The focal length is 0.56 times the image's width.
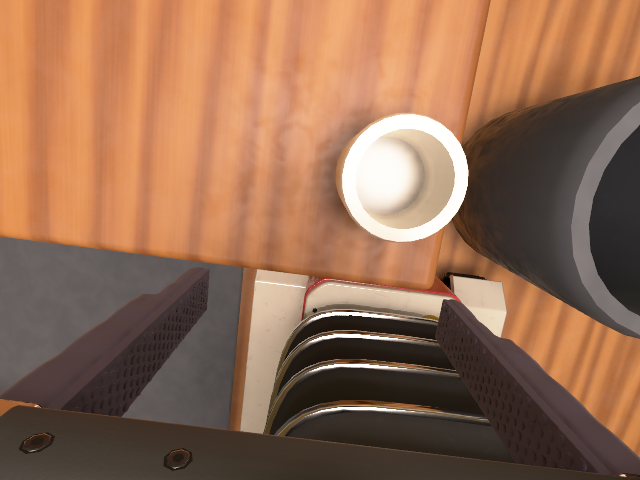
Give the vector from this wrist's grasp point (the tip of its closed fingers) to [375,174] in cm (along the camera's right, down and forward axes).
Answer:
(5.2, -10.0, 15.8)

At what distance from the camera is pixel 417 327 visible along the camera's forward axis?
2.006ft

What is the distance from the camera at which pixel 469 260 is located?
0.86m

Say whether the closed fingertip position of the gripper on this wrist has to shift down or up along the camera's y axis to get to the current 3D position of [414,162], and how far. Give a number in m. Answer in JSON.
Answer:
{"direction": "up", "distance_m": 0.112}

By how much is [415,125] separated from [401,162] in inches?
3.52

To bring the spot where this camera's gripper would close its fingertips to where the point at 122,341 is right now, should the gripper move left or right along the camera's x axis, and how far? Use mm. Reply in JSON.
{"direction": "left", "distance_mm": 66}

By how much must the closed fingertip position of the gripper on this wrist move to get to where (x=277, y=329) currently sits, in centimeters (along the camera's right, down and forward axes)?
(-8.8, 14.4, 53.2)

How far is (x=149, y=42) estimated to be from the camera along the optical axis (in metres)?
0.35

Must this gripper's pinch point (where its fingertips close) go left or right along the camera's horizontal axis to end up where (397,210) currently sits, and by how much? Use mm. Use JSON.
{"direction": "right", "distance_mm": 76}

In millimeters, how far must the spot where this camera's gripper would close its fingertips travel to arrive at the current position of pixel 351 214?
101

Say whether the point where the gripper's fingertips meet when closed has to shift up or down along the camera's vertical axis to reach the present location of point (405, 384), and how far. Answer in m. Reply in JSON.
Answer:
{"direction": "down", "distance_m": 0.139}

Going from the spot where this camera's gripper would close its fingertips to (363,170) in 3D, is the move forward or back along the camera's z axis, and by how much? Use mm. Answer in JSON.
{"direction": "forward", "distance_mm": 158}

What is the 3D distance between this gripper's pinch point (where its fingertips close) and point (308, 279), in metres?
0.52

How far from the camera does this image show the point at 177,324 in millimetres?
159

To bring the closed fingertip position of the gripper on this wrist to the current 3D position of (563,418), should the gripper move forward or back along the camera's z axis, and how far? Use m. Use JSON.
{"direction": "back", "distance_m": 0.097}

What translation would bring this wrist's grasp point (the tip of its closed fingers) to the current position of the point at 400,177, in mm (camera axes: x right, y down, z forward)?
(77, -97, 159)

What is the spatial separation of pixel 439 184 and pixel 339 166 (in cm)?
8.8

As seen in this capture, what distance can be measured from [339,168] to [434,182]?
0.300ft

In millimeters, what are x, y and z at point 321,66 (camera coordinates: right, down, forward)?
(1, -166, 353)

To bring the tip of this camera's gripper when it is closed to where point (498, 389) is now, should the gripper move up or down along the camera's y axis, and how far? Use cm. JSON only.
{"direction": "down", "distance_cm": 2.0}
